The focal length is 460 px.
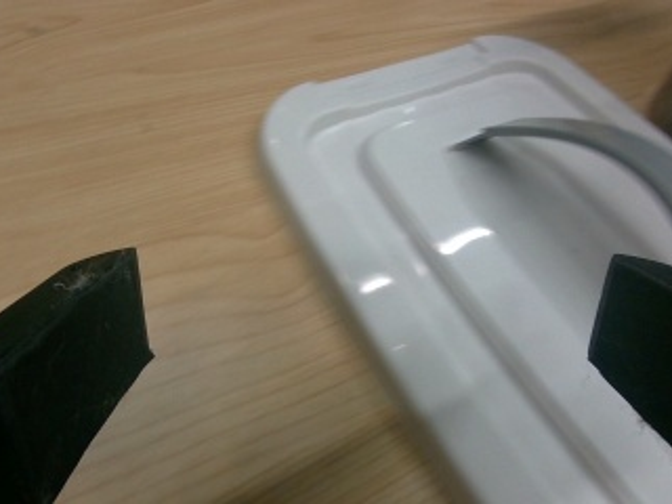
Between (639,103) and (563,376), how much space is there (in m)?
0.168

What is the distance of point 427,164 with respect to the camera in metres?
0.197

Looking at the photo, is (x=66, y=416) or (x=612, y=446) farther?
(x=612, y=446)

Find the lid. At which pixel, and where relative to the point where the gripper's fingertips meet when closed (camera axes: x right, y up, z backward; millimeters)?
(467, 274), offset (41, -1, -55)

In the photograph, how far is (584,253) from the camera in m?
0.180

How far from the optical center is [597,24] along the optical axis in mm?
279

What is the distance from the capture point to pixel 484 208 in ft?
0.614

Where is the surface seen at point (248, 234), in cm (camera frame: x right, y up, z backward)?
(-3.2, 0.7, -16.8)

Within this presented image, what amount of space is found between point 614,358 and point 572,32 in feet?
0.840

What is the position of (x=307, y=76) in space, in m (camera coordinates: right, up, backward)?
(-0.014, 0.086, -0.222)

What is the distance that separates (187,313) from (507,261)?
0.118 m

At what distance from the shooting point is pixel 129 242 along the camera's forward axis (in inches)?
6.33

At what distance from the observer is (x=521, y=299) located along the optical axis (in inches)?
6.53

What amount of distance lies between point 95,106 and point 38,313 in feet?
0.542

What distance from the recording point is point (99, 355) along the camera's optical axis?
0.229ft

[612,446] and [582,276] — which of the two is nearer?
[612,446]

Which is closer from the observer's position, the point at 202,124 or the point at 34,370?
the point at 34,370

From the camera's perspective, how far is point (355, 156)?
0.195 meters

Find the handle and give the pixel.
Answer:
[647, 179]
